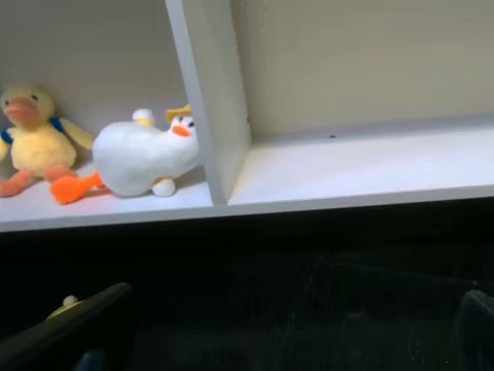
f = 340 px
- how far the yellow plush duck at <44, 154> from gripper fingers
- The yellow plush duck at <44, 154> is 0.435 metres away.
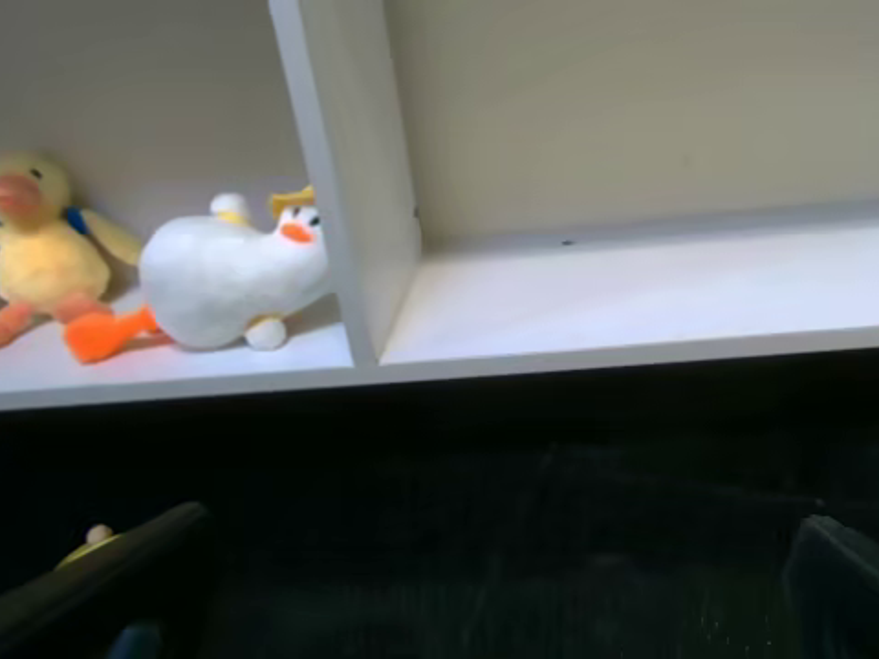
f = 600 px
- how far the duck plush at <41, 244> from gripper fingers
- The duck plush at <41, 244> is 0.441 metres away.
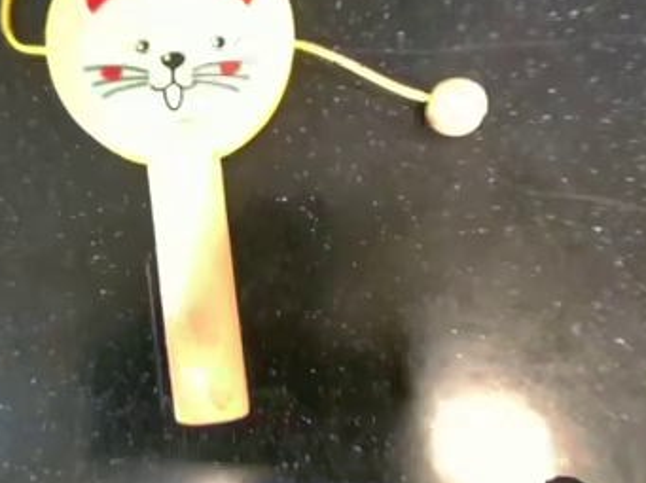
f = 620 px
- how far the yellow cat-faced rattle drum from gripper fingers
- The yellow cat-faced rattle drum is 0.087 metres away.
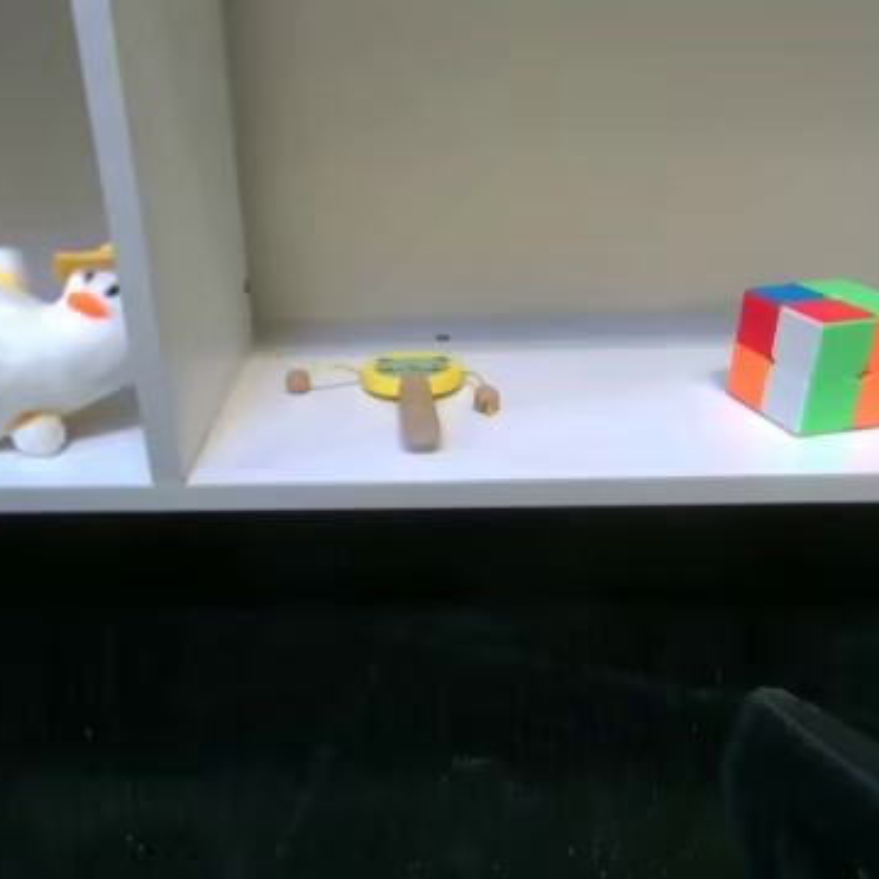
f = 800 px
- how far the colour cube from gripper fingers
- The colour cube is 0.293 metres away.
